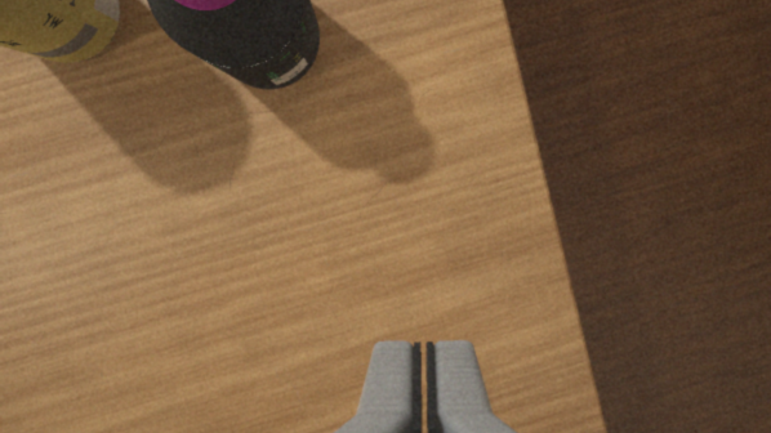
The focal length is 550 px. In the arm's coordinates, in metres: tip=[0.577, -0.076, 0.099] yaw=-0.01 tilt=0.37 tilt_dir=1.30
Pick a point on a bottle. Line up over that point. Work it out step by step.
Bottle: pixel (232, 3)
Spot straight below the gripper: (387, 237)
Offset right in the picture ≈ -0.050 m
Offset up in the picture ≈ 0.091 m
Picture right, in the arm's axes = (cos(yaw), sin(yaw)) = (cos(-0.01), sin(-0.01)) = (1.000, -0.010)
Picture up, in the arm's axes = (-sin(yaw), cos(yaw)) = (0.010, 1.000)
Move = offset right × picture right + offset up × picture up = -0.050 × (1.000, -0.010) + 0.091 × (0.010, 1.000) = (-0.049, 0.091) m
New position = tip + move = (0.577, -0.076) + (-0.049, 0.091) = (0.528, 0.015) m
Length of the move = √((-0.049)² + 0.091²) = 0.103 m
Lined up already (within 0.02 m)? 0.103 ≥ 0.02, so no
